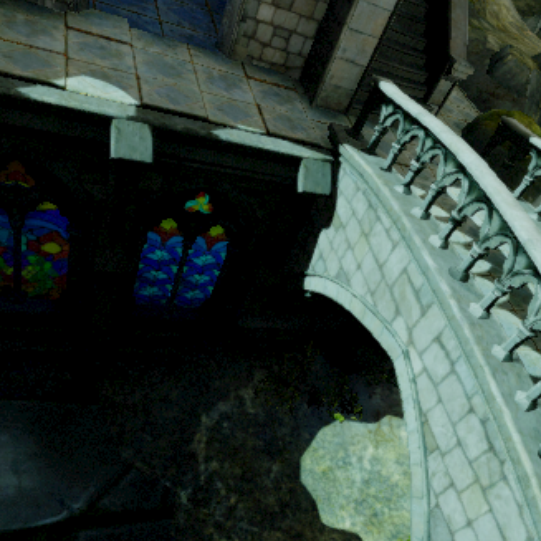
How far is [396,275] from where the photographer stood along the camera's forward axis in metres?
8.20

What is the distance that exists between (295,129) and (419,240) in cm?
376

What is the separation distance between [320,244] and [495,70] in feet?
27.6

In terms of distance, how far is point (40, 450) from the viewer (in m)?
10.9

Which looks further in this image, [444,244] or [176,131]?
[176,131]

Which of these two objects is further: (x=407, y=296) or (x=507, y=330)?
(x=407, y=296)

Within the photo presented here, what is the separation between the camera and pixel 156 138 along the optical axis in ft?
29.1

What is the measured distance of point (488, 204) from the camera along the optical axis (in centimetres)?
685

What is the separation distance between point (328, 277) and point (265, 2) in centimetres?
525

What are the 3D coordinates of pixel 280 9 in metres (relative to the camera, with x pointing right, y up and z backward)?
(0.26, 4.83, -10.96)

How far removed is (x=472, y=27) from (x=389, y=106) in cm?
987

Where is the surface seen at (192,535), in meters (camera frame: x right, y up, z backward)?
(-1.61, -5.57, -10.50)

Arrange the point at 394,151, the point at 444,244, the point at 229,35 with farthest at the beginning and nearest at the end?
1. the point at 229,35
2. the point at 394,151
3. the point at 444,244

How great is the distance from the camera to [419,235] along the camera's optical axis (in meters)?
7.71

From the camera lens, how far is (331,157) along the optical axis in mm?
10102

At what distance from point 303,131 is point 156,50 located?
3.02 metres

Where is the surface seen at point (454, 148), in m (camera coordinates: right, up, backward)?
(2.55, 1.62, -7.43)

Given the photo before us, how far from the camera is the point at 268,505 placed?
11.3m

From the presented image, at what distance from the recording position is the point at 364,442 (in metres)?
13.2

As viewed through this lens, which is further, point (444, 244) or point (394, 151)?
point (394, 151)

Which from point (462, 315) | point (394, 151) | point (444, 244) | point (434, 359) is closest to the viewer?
point (462, 315)

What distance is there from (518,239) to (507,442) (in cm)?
238

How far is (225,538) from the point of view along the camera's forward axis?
1057 centimetres
